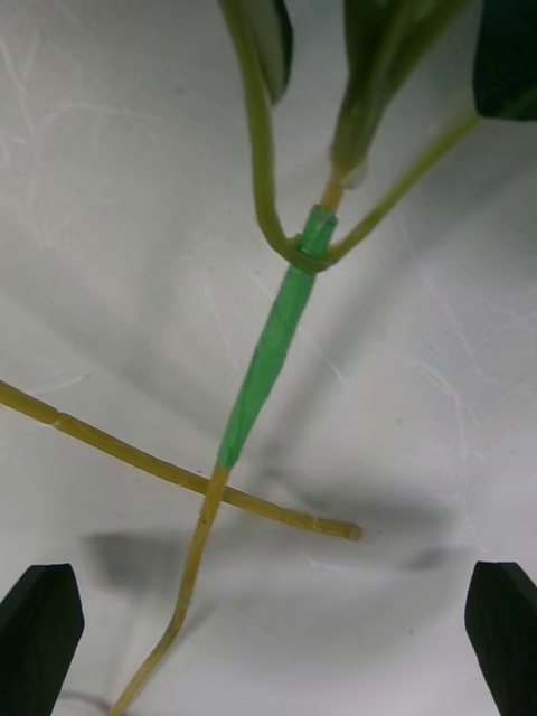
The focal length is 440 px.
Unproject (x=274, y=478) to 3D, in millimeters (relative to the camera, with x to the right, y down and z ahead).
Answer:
(3, 27, 100)

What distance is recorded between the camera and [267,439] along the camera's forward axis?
96 millimetres

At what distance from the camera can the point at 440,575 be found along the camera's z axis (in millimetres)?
113

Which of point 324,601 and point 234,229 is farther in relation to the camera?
point 324,601

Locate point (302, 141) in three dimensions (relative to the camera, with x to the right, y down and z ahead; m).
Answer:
(0.006, -0.035, 0.071)

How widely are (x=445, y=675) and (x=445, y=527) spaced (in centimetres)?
6.2

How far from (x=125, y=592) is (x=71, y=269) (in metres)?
0.089

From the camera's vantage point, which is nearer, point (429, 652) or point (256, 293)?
point (256, 293)

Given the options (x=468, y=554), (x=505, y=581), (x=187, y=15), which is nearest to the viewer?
(x=187, y=15)

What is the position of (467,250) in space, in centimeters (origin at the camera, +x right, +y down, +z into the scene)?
(3.6, -2.0, 7.8)

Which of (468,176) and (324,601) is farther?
(324,601)

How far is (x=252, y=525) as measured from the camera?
10.7 cm

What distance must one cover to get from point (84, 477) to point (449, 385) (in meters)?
0.083

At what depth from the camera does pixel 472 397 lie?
91 millimetres

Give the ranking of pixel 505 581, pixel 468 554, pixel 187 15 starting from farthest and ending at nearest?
pixel 468 554 > pixel 505 581 > pixel 187 15

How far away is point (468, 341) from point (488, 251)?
0.058 feet

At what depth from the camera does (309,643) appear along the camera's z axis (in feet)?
0.415

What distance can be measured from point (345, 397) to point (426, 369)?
0.017m

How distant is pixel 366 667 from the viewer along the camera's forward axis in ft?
0.430

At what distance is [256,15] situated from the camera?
0.210 ft

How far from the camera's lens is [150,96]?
0.225 ft

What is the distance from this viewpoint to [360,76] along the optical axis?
0.067 metres

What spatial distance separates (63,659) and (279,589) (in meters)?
0.053
